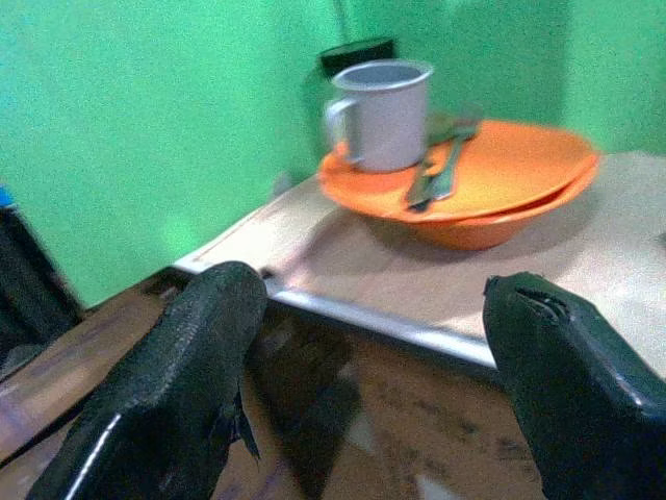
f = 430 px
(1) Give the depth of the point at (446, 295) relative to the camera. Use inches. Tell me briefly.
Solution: About 12.3 inches from the camera.
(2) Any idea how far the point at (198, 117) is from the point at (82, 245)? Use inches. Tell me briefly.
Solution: Around 6.5 inches, point to point.
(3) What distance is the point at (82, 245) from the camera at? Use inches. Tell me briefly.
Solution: I'd say 15.0 inches.
